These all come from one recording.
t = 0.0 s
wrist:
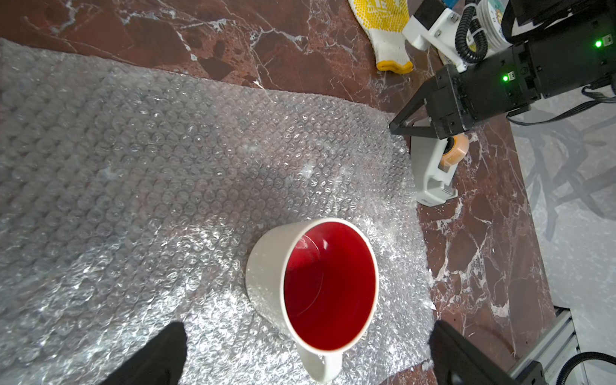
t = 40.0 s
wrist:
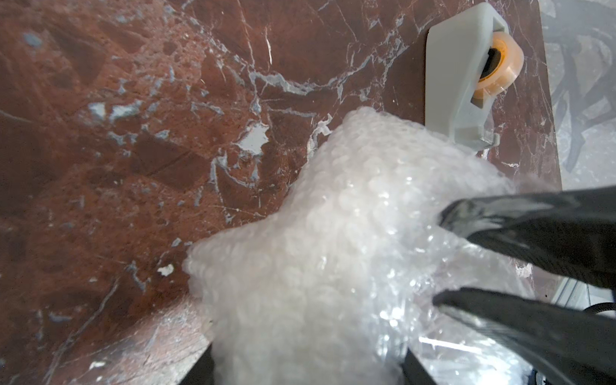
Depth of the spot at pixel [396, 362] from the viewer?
7 cm
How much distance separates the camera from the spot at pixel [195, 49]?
13 cm
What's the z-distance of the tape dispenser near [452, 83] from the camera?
22 cm
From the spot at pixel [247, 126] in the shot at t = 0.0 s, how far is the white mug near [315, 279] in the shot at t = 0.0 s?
16 cm
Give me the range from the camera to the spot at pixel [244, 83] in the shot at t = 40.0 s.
14 cm
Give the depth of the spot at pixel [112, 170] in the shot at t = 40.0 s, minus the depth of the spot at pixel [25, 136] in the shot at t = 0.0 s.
-6 cm
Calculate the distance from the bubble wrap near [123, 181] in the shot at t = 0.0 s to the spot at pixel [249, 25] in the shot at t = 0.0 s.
19 cm
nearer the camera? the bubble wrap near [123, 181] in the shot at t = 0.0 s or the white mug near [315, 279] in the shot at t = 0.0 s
The bubble wrap
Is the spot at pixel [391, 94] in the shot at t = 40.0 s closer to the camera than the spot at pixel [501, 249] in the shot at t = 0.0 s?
Yes
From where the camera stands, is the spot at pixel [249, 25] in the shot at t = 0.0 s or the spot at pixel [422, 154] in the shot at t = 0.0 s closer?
The spot at pixel [249, 25] in the shot at t = 0.0 s
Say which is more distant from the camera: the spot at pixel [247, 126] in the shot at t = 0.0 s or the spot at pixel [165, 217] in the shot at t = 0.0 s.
The spot at pixel [247, 126] in the shot at t = 0.0 s
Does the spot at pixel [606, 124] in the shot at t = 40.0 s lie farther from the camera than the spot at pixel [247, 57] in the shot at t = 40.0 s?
Yes
